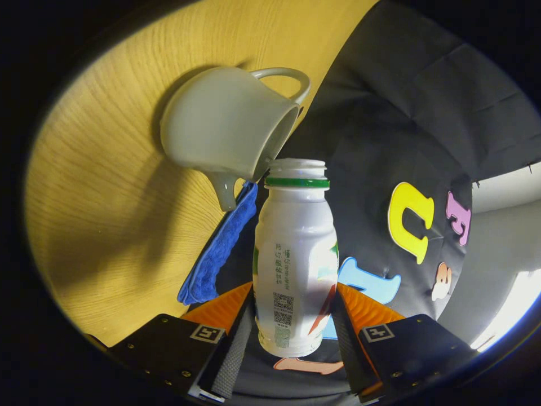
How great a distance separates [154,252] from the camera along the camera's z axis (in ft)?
0.577

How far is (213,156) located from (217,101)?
0.034 m

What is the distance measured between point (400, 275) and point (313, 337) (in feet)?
1.987

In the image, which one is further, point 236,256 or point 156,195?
point 236,256

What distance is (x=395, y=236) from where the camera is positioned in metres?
0.493

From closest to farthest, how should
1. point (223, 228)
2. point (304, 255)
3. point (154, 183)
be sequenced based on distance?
point (304, 255) < point (154, 183) < point (223, 228)

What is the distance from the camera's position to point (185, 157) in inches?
3.73

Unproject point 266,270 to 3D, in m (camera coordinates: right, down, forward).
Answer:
(-0.003, 0.042, 0.092)

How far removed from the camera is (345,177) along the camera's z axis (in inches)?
18.86

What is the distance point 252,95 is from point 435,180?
2.211 ft

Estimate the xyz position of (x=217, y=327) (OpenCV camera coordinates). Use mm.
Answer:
(-31, 74, 71)

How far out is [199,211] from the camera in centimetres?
25.4

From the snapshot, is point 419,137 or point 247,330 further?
point 419,137

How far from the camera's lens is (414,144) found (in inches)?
15.89

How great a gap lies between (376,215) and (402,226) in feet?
0.392

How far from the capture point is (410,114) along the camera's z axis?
1.235ft

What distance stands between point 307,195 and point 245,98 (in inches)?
2.55

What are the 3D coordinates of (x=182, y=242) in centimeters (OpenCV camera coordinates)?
(-13.6, 6.7, 24.5)

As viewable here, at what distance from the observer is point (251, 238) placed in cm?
51.5

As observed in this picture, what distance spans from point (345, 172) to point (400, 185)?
0.198 metres

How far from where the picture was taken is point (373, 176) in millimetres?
462

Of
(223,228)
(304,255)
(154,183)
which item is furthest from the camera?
(223,228)

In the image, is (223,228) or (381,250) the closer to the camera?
(223,228)
